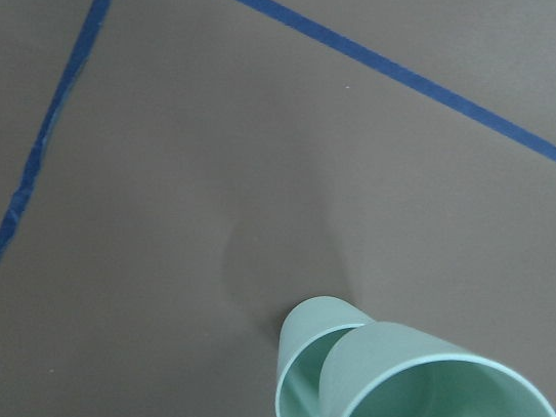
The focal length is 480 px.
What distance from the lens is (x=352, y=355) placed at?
0.630 ft

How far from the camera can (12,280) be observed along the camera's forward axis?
29.7 centimetres

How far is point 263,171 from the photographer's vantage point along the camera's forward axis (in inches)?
11.87

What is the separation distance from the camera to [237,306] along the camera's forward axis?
31.0 centimetres

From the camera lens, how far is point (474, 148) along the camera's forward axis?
310 mm

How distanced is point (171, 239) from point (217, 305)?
0.052 metres

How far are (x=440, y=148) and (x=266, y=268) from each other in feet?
0.455

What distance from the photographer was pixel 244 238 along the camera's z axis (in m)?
0.305

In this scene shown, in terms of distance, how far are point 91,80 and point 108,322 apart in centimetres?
15.0

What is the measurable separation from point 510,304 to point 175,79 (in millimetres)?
268

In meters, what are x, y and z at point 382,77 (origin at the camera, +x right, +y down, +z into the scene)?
(0.067, -0.084, 0.300)

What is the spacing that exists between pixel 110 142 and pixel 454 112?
21.9cm

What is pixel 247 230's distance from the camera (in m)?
0.305

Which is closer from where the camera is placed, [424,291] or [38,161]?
[38,161]

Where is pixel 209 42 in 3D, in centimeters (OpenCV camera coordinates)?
(-4.2, -10.1, 29.0)

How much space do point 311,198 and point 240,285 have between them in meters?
0.073

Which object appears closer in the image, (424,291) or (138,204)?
(138,204)

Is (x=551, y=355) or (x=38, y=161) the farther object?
(x=551, y=355)

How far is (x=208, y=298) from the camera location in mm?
308

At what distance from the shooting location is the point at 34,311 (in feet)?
0.985

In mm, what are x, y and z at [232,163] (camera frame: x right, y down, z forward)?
(-28, -28, 299)
